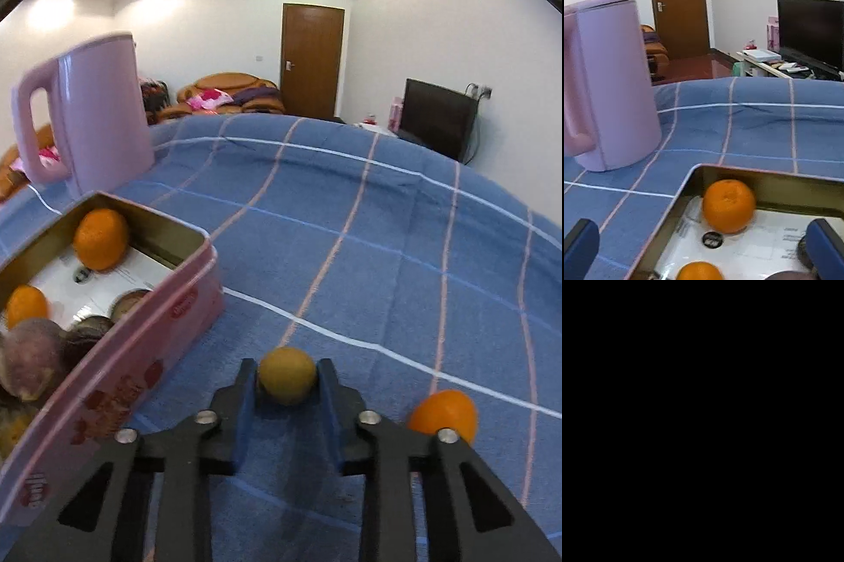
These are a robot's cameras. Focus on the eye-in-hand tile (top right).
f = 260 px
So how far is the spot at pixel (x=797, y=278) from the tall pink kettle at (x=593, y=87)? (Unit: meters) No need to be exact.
about 0.27 m

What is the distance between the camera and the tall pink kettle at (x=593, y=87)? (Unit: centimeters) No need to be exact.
about 27 cm

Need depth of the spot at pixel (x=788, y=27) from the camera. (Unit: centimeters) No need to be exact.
about 184 cm

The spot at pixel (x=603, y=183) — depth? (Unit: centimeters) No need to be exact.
about 30 cm

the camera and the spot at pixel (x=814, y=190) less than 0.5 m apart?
yes

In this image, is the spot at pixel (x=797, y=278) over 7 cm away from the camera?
yes

